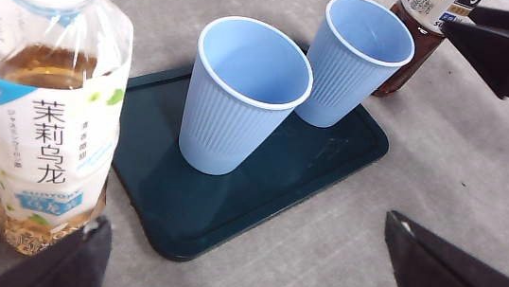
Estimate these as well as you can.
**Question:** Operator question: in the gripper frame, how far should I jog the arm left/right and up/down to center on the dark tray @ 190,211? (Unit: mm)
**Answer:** left: 46 mm, down: 107 mm

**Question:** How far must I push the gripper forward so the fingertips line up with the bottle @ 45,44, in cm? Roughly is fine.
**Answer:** around 5 cm

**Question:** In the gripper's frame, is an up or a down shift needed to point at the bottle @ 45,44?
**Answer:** up

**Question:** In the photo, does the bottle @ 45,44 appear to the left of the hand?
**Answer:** yes

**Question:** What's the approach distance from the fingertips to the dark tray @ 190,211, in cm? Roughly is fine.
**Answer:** around 18 cm

